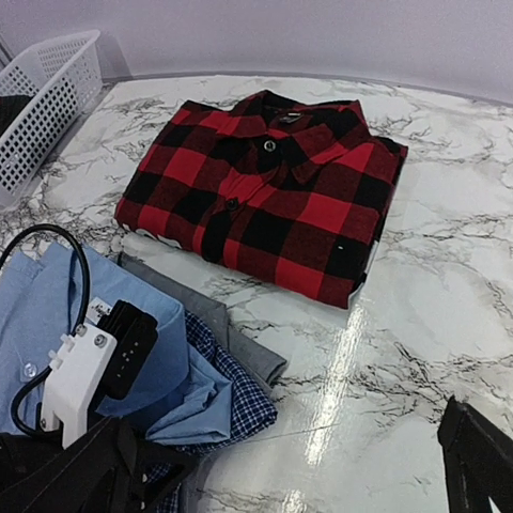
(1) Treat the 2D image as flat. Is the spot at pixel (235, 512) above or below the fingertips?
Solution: below
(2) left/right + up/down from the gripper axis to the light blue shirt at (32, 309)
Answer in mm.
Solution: left: 205 mm, down: 68 mm
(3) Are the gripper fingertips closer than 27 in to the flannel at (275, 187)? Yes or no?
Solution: yes
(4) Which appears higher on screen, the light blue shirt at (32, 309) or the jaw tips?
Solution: the light blue shirt at (32, 309)
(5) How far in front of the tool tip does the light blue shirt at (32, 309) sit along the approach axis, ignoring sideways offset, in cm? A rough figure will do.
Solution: 15 cm
